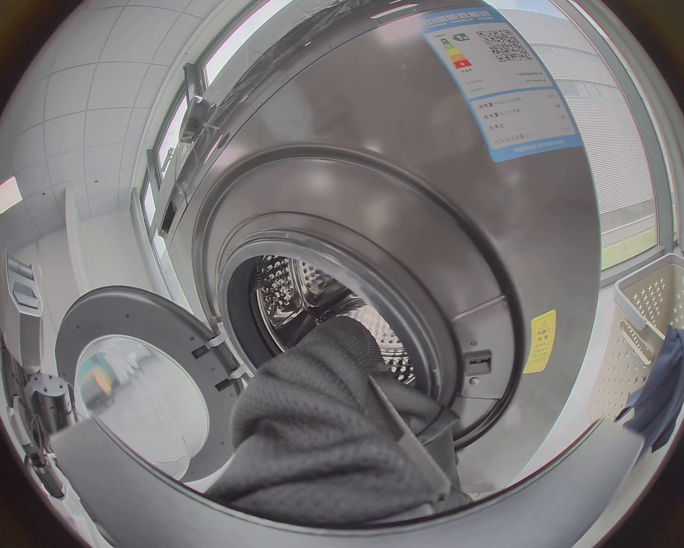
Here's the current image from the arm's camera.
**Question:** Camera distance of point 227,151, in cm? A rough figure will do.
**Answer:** 14

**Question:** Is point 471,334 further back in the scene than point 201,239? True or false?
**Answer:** False

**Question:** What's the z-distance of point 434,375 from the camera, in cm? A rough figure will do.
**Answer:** 13

